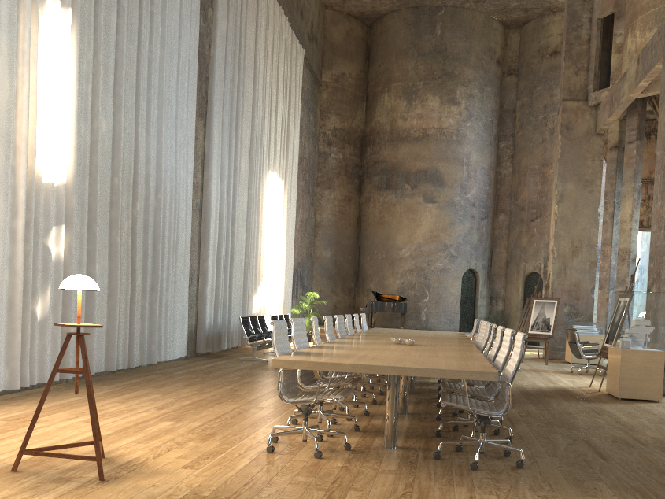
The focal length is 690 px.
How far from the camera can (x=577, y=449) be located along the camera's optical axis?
581cm

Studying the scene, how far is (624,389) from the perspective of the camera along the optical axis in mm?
9419

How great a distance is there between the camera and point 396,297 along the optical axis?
75.9ft

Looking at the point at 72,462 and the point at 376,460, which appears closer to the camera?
the point at 72,462

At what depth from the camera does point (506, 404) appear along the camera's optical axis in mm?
4978

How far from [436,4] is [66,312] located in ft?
65.4

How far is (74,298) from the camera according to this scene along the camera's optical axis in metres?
8.62

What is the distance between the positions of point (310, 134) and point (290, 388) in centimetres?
1908

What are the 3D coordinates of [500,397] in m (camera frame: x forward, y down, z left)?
(5.39, 1.17, -1.35)

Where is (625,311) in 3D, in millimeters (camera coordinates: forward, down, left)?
(53106, 4781, -22901)

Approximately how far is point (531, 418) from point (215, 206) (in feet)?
27.2

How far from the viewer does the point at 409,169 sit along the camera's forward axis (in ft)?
81.0

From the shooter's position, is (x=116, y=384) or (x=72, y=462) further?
(x=116, y=384)

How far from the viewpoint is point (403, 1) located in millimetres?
24832

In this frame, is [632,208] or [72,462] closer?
[72,462]

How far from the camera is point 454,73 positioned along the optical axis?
2475cm

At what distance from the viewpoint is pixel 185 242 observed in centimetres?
1234

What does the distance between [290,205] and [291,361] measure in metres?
15.7

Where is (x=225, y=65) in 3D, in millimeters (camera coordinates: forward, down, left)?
(14442, -3621, 2121)

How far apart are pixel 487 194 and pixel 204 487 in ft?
73.2

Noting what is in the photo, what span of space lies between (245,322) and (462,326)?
42.3 ft

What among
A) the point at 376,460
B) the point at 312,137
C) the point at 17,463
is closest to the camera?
the point at 17,463

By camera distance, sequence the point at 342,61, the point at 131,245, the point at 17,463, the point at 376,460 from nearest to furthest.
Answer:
the point at 17,463 → the point at 376,460 → the point at 131,245 → the point at 342,61
